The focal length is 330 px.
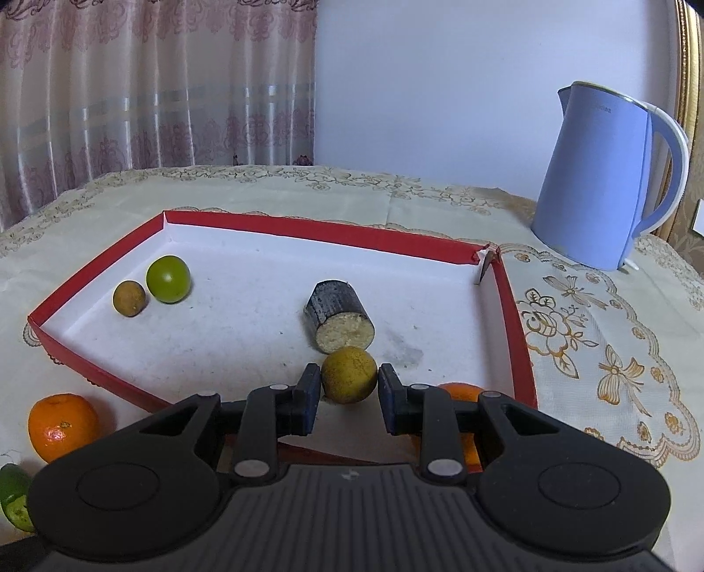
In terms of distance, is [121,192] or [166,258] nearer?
[166,258]

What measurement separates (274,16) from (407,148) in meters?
0.702

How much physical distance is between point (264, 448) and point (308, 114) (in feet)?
4.384

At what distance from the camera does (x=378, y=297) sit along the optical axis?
0.814ft

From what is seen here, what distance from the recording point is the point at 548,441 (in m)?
0.058

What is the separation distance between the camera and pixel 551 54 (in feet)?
2.025

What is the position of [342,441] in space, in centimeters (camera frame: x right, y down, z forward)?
(-0.4, 7.2, 15.1)

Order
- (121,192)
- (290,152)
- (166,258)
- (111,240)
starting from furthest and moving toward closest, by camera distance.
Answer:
(290,152), (121,192), (111,240), (166,258)

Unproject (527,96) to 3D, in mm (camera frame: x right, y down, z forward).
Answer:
(520, -581, 737)

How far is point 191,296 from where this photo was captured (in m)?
0.235

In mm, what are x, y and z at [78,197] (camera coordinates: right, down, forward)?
(-525, -187, 454)

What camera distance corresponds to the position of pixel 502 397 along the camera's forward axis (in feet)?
0.274

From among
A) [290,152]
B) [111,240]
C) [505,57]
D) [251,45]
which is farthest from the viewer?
[290,152]

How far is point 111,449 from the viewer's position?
0.052 m

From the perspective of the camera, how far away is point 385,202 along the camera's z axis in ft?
1.426

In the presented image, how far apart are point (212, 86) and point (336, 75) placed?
468 millimetres

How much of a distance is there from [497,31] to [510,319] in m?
0.981

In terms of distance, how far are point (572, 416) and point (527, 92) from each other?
0.955 metres

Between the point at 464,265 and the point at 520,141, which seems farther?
the point at 520,141

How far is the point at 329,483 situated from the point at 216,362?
15.5 cm

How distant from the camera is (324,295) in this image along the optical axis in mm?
194

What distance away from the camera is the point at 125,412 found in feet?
0.482

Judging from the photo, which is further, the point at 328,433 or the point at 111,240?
the point at 111,240
